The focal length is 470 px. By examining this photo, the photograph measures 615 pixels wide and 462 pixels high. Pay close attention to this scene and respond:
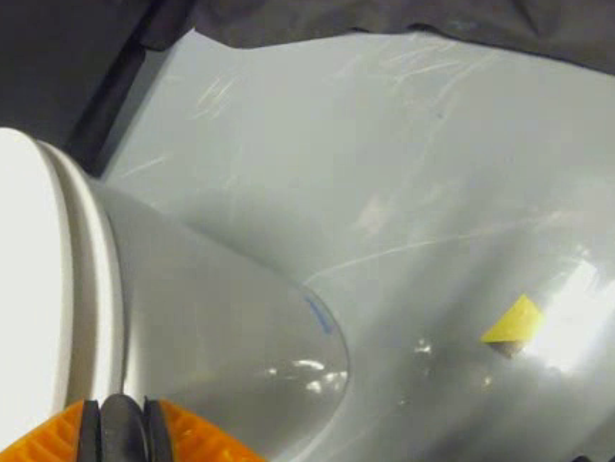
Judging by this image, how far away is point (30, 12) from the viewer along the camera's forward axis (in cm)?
52.3

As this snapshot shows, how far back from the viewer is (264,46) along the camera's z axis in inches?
27.66

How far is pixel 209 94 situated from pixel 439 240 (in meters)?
0.467

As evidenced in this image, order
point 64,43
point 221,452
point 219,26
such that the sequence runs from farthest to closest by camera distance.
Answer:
point 219,26
point 64,43
point 221,452

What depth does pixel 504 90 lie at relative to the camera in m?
0.475

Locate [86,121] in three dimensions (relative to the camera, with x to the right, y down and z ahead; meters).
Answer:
(-0.388, -0.231, 0.751)

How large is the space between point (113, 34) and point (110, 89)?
0.133 metres

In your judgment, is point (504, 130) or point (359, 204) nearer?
point (504, 130)

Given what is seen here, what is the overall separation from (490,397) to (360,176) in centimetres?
31.0

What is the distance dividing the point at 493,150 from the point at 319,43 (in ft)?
1.040

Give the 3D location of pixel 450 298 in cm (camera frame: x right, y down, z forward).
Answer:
(14.7, 7.3, 44.6)

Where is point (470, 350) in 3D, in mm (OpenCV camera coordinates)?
(166, 124, 417)

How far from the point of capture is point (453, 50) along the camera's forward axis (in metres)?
0.513

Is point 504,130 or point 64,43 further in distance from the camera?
point 64,43

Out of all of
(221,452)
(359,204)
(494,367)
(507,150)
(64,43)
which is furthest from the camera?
(64,43)

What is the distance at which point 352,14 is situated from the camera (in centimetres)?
58.8

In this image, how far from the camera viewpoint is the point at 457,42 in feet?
1.670

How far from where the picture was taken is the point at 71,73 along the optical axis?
642 mm

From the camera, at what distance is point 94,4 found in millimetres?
597

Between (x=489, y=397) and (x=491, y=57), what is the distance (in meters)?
0.399

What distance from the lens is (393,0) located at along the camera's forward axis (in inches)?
21.20

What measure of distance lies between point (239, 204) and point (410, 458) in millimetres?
418

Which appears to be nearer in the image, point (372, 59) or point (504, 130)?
point (504, 130)
